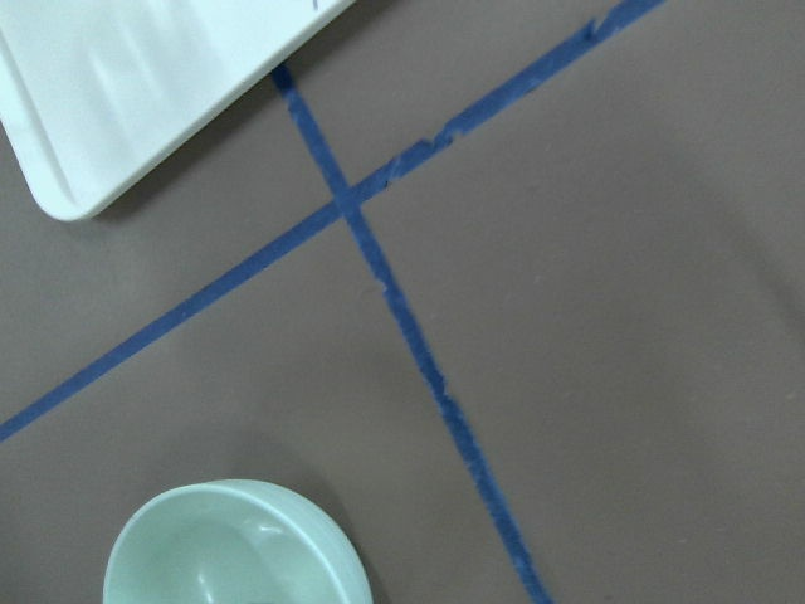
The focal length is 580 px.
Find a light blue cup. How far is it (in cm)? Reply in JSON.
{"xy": [224, 541], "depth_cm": 30.5}
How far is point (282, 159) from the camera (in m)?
0.297
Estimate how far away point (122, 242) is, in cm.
33.6
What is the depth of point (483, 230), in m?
0.263
